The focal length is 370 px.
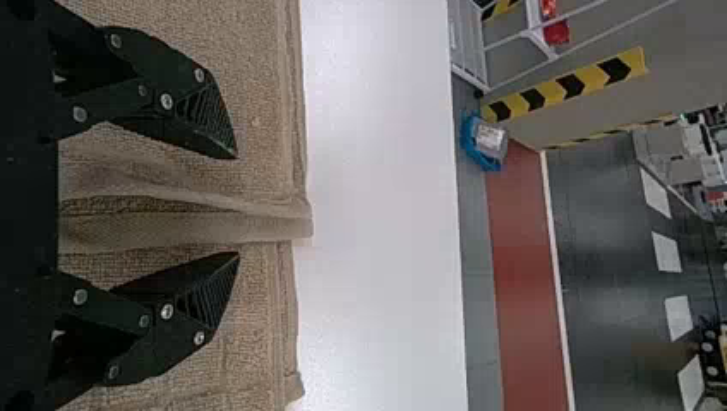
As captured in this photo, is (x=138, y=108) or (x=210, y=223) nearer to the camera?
(x=138, y=108)

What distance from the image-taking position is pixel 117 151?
180 mm

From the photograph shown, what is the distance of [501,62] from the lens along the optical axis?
6.849ft

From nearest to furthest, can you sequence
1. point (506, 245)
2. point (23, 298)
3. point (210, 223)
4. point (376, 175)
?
point (23, 298), point (210, 223), point (376, 175), point (506, 245)

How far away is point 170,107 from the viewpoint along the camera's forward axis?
0.473 ft

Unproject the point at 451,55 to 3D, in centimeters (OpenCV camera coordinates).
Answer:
(42.5, -76.3, 190.6)

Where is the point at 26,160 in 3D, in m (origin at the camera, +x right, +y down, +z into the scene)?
(-0.092, -0.012, 0.100)

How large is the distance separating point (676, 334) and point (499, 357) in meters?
5.020

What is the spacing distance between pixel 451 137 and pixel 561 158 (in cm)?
317.3

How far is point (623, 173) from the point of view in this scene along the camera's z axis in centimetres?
464.7

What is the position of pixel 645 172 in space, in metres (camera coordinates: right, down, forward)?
(4.260, -0.492, 5.684)

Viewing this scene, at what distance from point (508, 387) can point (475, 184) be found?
3.606 feet

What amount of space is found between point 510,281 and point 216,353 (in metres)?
2.184

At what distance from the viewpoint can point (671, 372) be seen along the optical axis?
181.50 inches

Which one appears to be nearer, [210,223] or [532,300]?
[210,223]

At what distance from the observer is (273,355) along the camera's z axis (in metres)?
0.215

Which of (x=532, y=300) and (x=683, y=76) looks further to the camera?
(x=532, y=300)

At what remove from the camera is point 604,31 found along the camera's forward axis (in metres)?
1.660

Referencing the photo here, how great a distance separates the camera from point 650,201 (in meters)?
5.577

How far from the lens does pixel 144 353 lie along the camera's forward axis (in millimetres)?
127

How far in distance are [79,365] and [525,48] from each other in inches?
89.52

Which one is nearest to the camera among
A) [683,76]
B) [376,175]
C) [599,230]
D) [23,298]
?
[23,298]

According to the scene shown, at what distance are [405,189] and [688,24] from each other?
187.8cm
